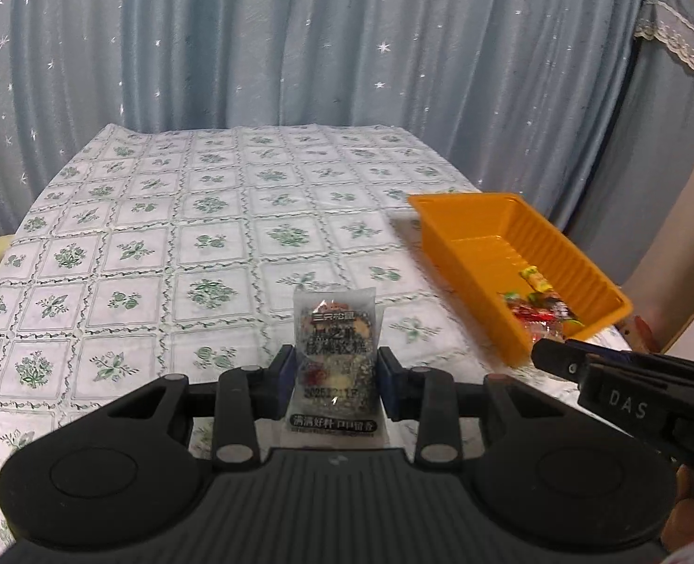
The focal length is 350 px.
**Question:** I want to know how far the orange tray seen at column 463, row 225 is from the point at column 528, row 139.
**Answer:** about 948 mm

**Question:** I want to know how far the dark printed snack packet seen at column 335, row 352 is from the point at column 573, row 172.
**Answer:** about 1470 mm

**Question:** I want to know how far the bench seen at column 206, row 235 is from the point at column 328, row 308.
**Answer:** about 319 mm

